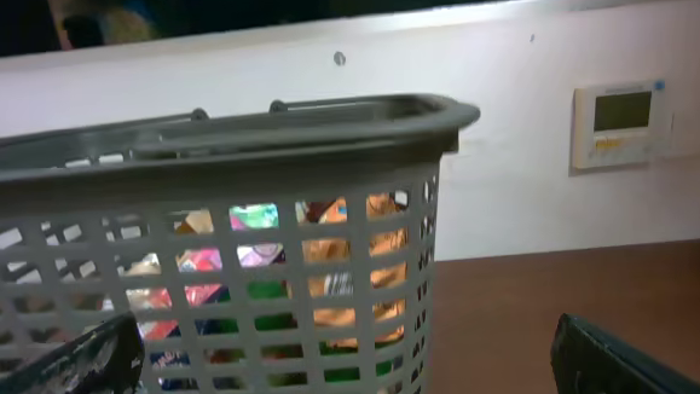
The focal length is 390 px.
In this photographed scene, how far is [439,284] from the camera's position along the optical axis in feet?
1.897

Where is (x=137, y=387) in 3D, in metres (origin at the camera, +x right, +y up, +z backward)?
(-0.046, -0.041, -0.085)

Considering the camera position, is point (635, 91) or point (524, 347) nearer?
point (524, 347)

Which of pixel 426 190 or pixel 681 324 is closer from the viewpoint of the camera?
pixel 426 190

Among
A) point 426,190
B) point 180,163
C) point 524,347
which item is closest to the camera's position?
point 180,163

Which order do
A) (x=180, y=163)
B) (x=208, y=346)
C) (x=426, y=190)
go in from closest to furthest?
(x=180, y=163) → (x=426, y=190) → (x=208, y=346)

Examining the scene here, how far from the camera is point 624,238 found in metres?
0.621

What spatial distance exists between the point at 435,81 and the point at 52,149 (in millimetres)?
483

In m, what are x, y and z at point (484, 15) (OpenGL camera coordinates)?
(0.186, 0.252, -0.535)

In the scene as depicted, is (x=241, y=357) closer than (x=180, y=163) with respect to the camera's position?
No

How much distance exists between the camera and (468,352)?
43.4 centimetres

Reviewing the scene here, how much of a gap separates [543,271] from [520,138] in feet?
0.658

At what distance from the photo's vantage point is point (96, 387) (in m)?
0.075

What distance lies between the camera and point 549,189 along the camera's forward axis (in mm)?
599

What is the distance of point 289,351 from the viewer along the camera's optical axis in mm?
250

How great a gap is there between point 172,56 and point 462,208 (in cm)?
49.2

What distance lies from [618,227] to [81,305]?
699mm

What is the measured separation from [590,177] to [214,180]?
59.0 cm

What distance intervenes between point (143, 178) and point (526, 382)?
0.387m

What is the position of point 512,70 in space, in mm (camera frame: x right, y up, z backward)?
(231, 180, -552)

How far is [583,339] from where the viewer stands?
0.255 feet

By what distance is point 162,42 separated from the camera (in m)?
0.564

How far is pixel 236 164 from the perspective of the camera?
0.185 m
